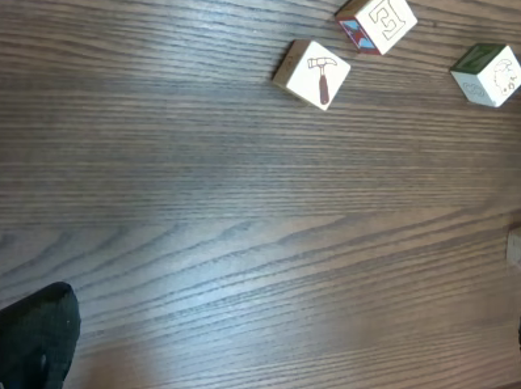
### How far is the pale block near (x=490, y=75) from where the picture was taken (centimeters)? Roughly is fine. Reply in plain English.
The distance between the lens and the pale block near (x=490, y=75) is 28 cm.

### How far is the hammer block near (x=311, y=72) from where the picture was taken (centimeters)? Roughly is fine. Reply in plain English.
The distance between the lens and the hammer block near (x=311, y=72) is 24 cm.

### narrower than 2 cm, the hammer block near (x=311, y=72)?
no

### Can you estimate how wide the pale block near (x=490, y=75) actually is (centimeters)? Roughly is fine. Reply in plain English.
A gripper closing on the pale block near (x=490, y=75) needs an opening of about 4 cm.

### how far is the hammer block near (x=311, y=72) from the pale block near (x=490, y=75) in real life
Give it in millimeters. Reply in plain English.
Going straight from the pale block near (x=490, y=75) to the hammer block near (x=311, y=72) covers 124 mm.

